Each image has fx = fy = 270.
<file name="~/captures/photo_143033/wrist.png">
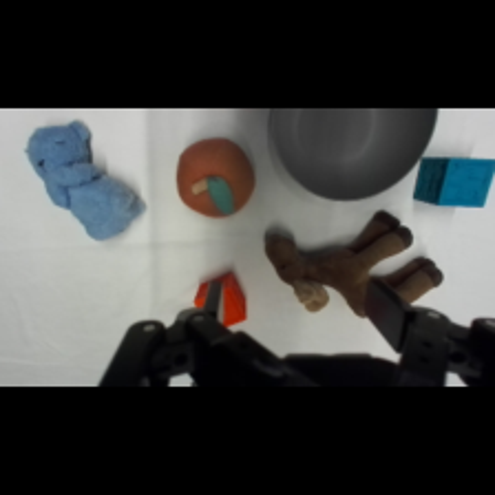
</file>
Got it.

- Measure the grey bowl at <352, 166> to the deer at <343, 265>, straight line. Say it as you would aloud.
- thirteen centimetres
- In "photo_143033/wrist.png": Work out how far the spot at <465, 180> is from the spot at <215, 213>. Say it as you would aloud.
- thirty centimetres
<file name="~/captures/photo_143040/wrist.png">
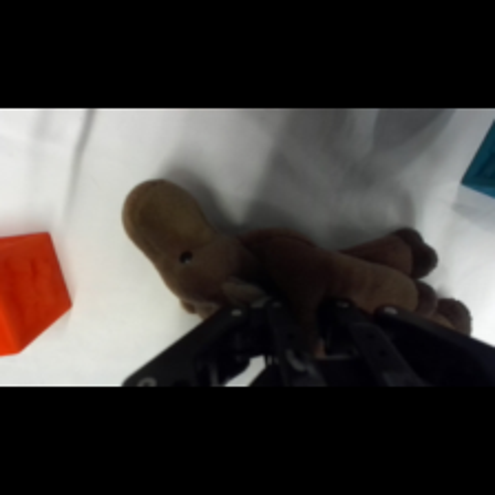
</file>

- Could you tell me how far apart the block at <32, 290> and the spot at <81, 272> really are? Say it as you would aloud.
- three centimetres
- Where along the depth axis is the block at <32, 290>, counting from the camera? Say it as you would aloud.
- sixteen centimetres
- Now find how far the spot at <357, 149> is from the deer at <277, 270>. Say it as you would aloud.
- ten centimetres
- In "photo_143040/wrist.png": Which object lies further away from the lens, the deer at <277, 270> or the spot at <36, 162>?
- the spot at <36, 162>
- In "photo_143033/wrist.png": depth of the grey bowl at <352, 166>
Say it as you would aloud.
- thirty-five centimetres
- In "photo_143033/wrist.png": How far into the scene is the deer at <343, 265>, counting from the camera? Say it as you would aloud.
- thirty-five centimetres
